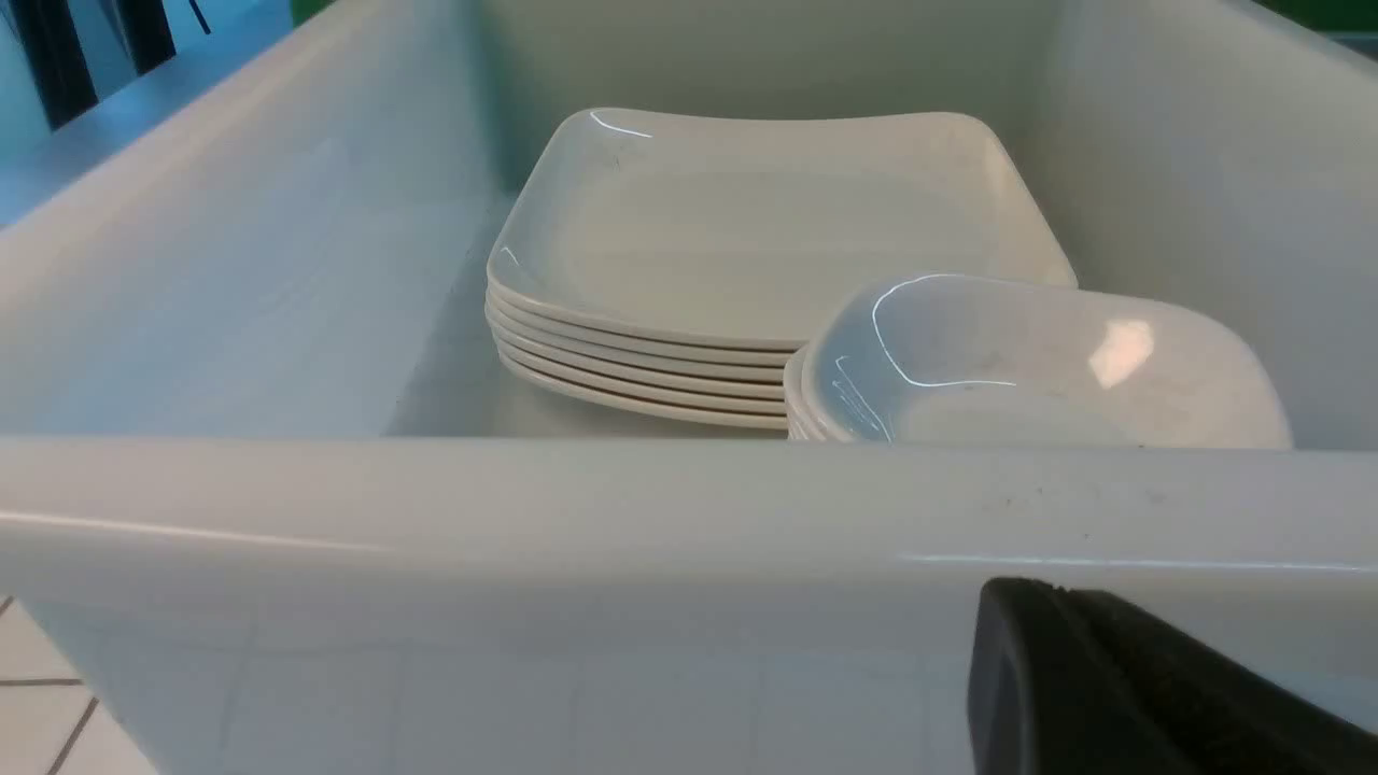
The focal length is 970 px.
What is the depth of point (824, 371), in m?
0.279
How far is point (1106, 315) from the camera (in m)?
0.304
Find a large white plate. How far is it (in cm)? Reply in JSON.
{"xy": [701, 229], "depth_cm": 46.9}
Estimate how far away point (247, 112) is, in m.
0.313
